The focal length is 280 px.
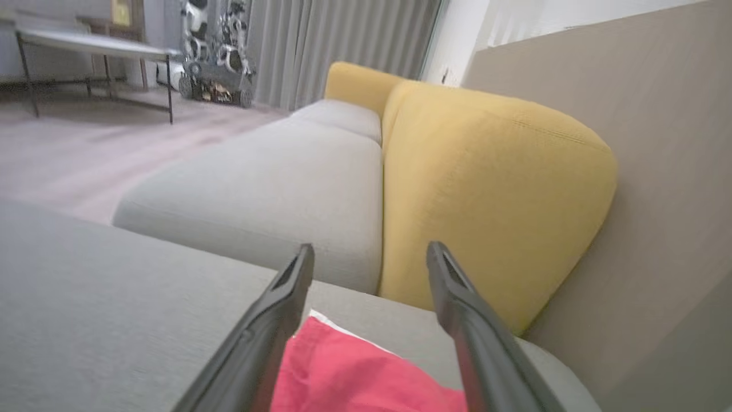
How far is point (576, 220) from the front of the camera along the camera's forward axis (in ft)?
1.440

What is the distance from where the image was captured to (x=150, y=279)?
1.106ft

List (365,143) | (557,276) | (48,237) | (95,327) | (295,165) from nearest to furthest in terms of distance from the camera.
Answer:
(95,327), (48,237), (557,276), (295,165), (365,143)

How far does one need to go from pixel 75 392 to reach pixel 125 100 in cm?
249.0

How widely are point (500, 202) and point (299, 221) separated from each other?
0.384 metres

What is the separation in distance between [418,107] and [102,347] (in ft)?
2.830

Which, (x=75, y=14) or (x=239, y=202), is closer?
(x=239, y=202)

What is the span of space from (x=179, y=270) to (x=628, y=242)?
2.150 ft

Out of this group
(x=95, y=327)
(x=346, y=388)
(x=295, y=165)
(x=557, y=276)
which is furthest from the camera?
(x=295, y=165)

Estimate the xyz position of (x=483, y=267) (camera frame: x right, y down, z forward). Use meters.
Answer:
(0.202, 0.067, 0.489)

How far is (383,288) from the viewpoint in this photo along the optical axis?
0.602m

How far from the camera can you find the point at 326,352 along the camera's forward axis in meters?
0.225

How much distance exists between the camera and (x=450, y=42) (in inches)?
81.22

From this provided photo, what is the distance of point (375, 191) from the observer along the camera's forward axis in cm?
88.5

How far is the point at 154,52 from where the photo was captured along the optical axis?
1714mm

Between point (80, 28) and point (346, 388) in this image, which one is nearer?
point (346, 388)

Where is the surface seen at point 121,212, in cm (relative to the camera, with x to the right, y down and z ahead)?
(-48.5, -3.4, 54.5)

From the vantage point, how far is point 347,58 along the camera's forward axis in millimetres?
3216

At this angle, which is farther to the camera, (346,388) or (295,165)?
(295,165)

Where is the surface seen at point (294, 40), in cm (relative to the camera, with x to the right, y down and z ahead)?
(-81.2, -213.2, 314.8)

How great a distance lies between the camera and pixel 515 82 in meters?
0.947

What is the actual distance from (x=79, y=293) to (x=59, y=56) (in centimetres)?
271.4

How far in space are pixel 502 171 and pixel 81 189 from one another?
1.488 metres
